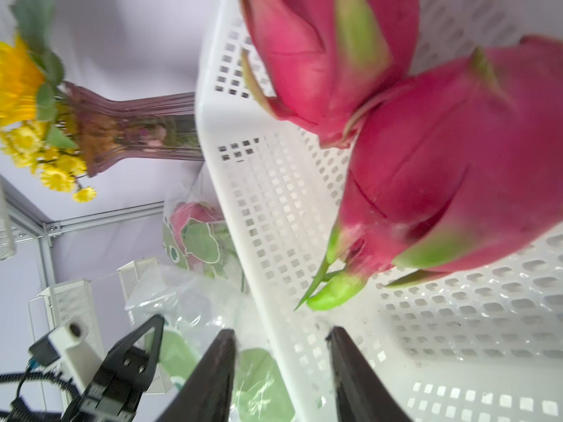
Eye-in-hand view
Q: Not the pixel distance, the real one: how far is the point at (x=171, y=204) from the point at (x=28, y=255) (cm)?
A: About 46.7 cm apart.
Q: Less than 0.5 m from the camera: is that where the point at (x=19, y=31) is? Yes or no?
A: yes
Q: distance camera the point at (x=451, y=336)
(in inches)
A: The point at (x=451, y=336) sits about 7.5 in away.
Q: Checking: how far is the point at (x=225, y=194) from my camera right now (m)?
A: Close to 0.240 m.
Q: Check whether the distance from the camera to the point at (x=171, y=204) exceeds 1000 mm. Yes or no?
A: no
